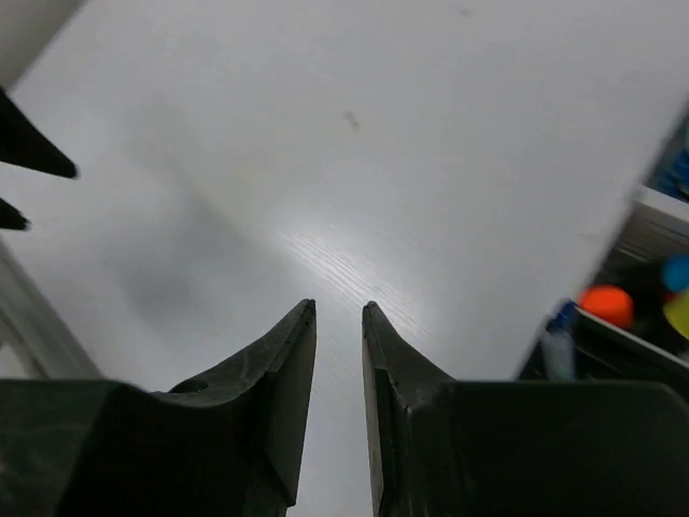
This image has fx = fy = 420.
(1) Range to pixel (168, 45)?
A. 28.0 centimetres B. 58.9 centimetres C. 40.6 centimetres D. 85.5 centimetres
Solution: B.
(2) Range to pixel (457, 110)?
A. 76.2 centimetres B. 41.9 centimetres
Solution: B.
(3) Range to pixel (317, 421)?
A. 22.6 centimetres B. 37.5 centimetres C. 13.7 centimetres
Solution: B.
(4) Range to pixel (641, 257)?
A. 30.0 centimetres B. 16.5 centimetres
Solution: A.
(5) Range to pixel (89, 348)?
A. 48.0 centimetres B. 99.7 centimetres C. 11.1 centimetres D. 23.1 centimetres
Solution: A.
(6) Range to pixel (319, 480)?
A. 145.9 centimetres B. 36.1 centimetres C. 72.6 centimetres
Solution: B.
